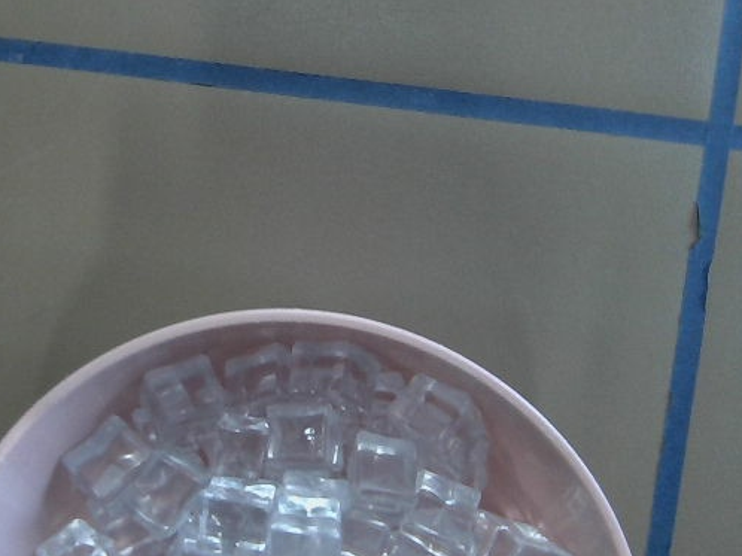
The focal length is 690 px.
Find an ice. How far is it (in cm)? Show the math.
Pixel: (111, 455)
Opposite edges: (77, 487), (133, 431)
Size in the image = sqrt((133 - 77)^2 + (487 - 431)^2) = 79 px
True size ≈ 2.7 cm
Depth = focal length * true size / size in the image = 690 * 2.7 / 79 = 23.6 cm
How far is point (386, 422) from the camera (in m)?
0.232
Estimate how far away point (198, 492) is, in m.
0.234
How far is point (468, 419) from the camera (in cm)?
22.5
